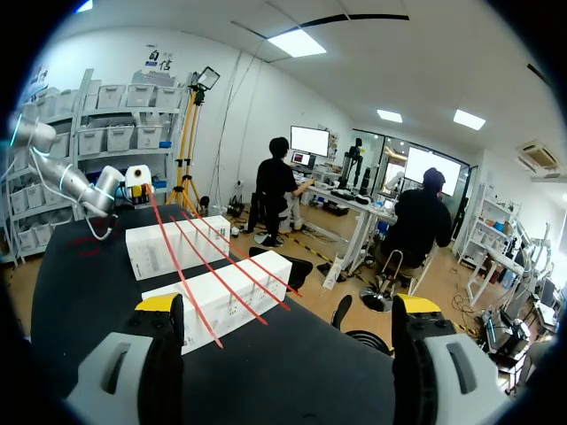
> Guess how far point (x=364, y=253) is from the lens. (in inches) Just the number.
84.6
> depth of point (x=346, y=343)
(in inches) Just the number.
11.9
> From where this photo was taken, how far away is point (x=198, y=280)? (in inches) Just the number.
10.3
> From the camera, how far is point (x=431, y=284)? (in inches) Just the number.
71.8
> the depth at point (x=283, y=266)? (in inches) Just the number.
13.8
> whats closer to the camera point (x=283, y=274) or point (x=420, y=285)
point (x=283, y=274)
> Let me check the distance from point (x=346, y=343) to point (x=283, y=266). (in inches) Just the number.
8.4
